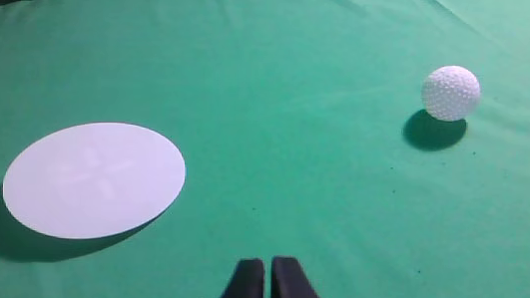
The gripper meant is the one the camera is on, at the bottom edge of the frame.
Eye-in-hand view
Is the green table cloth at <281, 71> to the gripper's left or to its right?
Should be right.
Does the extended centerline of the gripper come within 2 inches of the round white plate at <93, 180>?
No.
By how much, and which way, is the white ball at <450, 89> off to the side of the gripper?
12.8 centimeters to the right, roughly.
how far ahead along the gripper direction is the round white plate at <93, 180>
Close to 20.7 centimeters.
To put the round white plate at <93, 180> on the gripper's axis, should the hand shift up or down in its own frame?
Shift down.
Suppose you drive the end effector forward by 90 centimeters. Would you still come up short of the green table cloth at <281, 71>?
No.
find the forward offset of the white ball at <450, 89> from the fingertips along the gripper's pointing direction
23.9 centimeters more.
